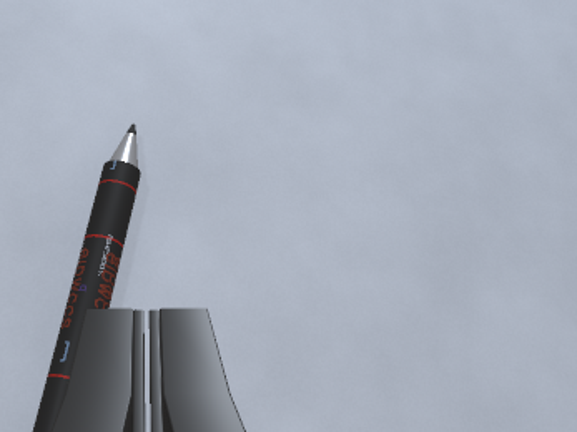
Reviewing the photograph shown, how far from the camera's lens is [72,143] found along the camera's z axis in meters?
0.229

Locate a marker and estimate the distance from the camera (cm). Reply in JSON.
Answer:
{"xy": [85, 294], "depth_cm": 19.9}

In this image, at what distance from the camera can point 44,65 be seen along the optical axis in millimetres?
237

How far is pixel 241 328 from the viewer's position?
0.744 ft

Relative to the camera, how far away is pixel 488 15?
32.2 centimetres

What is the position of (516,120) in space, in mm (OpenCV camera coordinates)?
(85, -37, 303)

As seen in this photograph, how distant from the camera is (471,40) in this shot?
313 mm

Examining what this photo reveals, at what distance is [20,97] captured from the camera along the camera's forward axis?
0.229 meters

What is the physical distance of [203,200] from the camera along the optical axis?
23.9 centimetres

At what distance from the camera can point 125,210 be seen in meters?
0.215
